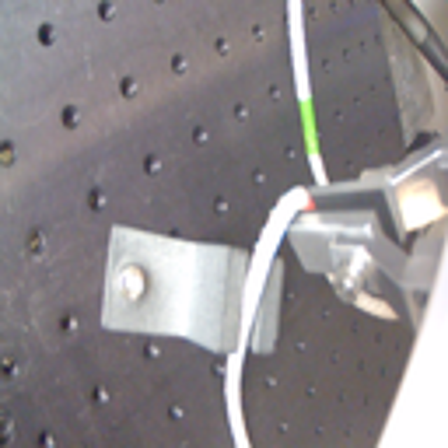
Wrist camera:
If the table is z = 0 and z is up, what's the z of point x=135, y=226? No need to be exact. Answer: 0 centimetres
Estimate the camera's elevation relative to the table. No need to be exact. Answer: 13 centimetres
